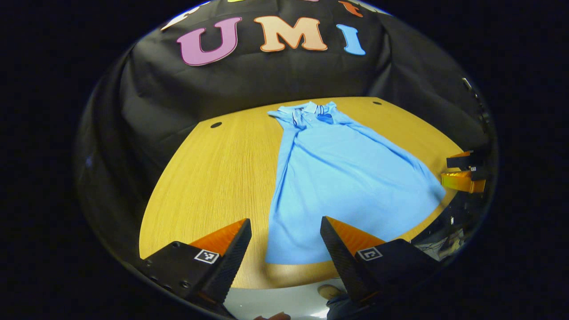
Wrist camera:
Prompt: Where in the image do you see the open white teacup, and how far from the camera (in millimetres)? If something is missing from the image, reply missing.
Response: missing

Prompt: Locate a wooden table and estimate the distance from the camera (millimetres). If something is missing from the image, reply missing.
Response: (x=209, y=177), 278 millimetres

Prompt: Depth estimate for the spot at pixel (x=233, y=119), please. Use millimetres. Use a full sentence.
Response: The distance from the camera to the spot at pixel (x=233, y=119) is 551 millimetres.

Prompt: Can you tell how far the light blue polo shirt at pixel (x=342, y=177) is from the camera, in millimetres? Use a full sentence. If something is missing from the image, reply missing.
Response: The camera sees the light blue polo shirt at pixel (x=342, y=177) at a depth of 238 millimetres.

